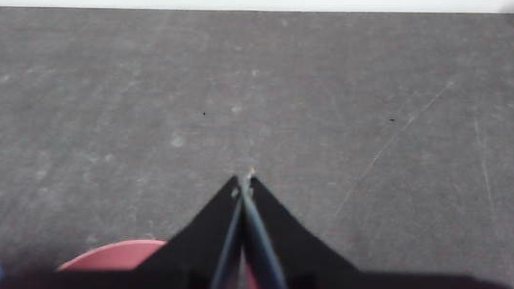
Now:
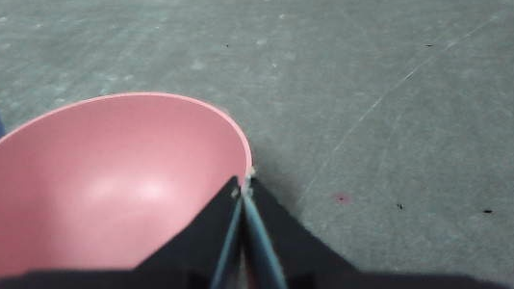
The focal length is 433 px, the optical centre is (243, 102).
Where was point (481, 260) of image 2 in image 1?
out of view
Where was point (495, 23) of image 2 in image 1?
[450, 91]
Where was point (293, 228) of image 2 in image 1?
on the gripper
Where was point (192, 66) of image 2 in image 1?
[171, 143]
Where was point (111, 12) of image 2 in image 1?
[81, 59]
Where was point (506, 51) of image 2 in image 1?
[460, 130]
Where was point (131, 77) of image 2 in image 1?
[112, 157]
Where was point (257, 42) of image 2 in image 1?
[233, 110]
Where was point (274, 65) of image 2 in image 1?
[251, 142]
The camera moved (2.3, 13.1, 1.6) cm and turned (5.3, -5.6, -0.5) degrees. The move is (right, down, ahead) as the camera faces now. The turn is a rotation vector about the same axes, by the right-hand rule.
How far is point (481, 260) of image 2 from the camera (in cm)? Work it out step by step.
Same point in image 1: out of view, so can't triangulate
Estimated depth ≈ 24.7 cm
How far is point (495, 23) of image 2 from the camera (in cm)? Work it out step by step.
Same point in image 1: (450, 91)
Lens distortion: small
Without the rotation = (450, 91) rotated by (-5.3, 5.6, 0.5) degrees = (505, 134)
Disparity in y = 134 - 23 = 111 px
Pixels from centre = 134 - 102 = 32 px
Depth = (focal length × move down - pixels from centre × move ahead) / disparity = (433 × 13.1 - 32 × 1.6) / 111 = (5672.3 - 51.2) / 111 = 5621.1 / 111 = 50.6 cm
